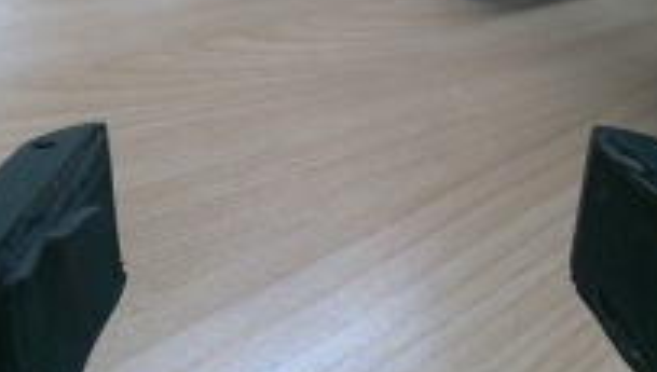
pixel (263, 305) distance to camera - 19.8 cm
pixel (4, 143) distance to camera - 21.1 cm
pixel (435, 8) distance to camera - 34.5 cm
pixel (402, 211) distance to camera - 24.0 cm
